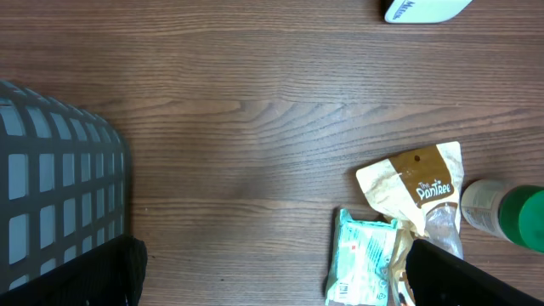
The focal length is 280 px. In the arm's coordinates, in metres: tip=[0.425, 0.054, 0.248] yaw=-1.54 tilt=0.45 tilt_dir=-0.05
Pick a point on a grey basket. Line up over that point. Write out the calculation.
Grey basket: pixel (65, 153)
Spot straight below the gripper: (264, 179)
Error right in the picture ≈ -0.146 m
Error up in the picture ≈ 0.033 m
Picture right, in the arm's axes = (cos(yaw), sin(yaw)) = (cos(-1.54), sin(-1.54)) = (0.031, -1.000)
Picture up, in the arm's axes = (-sin(yaw), cos(yaw)) = (1.000, 0.031)
Move = error right × picture right + error up × picture up = -0.146 × (0.031, -1.000) + 0.033 × (1.000, 0.031) = (0.028, 0.147) m
Goal = tip + move = (0.425, 0.054) + (0.028, 0.147) = (0.453, 0.201) m
Distance to move = √(0.028² + 0.147²) = 0.150 m
Already lined up (within 0.02 m)? 0.150 ≥ 0.02, so no
